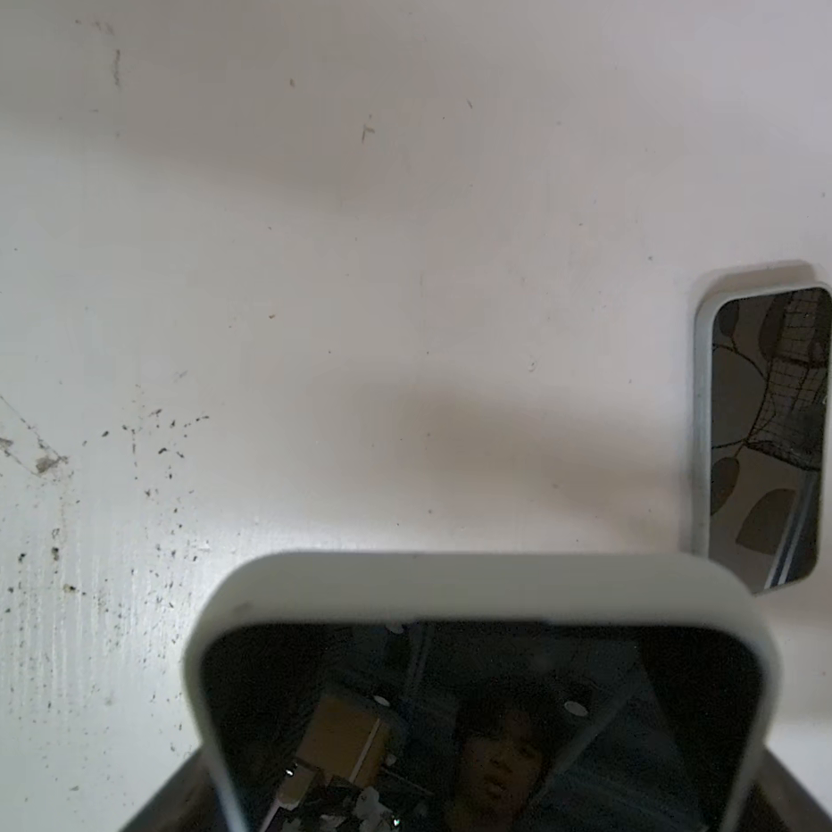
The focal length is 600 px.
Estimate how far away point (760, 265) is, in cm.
28.3
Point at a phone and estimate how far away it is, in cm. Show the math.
Pixel: (766, 331)
Edges: (760, 591), (764, 287)
Apparent span = sqrt((764 - 760)^2 + (591 - 287)^2) = 304 px
True span: about 14.7 cm
Distance from the camera = focal length * true span / apparent span = 600 * 14.7 / 304 = 29.0 cm
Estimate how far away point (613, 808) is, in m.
0.087
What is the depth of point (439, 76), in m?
0.223
